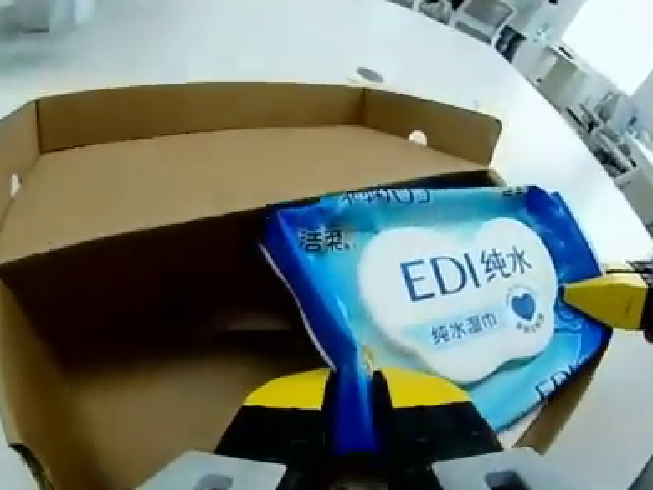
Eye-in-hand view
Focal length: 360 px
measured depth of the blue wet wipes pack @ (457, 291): 0.141 meters
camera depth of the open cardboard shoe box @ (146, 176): 0.164 meters
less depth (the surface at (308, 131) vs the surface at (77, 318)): The surface at (77, 318)
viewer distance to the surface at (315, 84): 0.289 meters
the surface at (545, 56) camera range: 3.430 meters
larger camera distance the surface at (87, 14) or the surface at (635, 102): The surface at (635, 102)
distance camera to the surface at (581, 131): 3.273 meters
